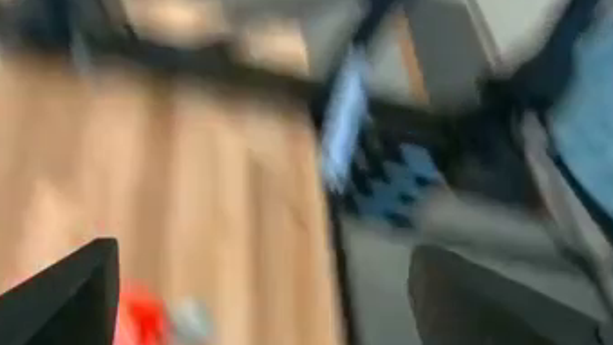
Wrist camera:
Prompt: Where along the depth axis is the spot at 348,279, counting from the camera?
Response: 652 millimetres

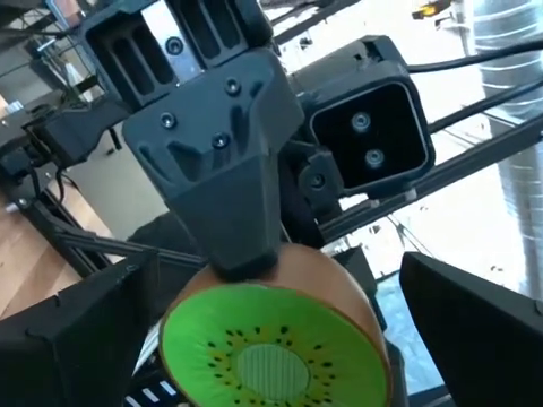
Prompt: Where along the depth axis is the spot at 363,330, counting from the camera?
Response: 74 millimetres

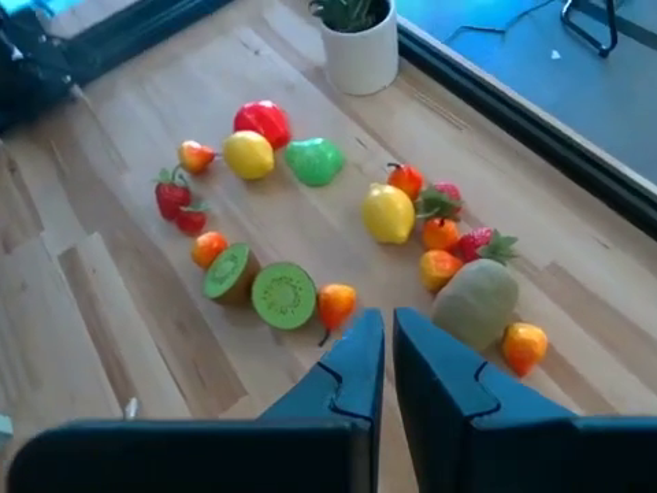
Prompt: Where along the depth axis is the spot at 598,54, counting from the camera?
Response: 1528 millimetres

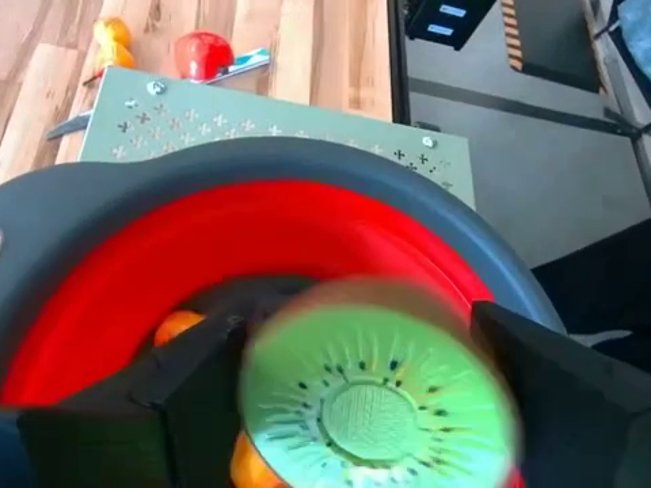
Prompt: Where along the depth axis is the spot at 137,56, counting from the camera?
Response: 433 millimetres

